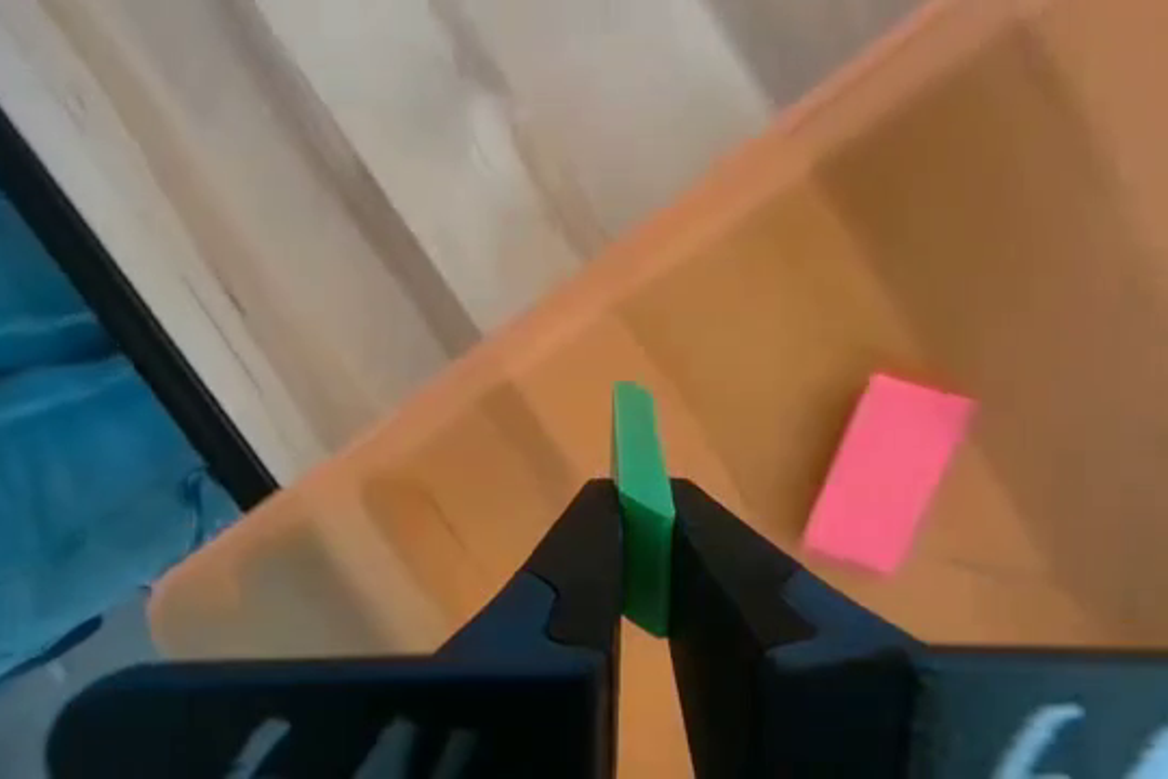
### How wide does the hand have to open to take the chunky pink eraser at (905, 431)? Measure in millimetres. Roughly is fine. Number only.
22

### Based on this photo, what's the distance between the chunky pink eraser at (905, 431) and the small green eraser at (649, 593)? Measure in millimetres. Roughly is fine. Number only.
88

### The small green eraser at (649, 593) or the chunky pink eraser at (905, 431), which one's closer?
small green eraser

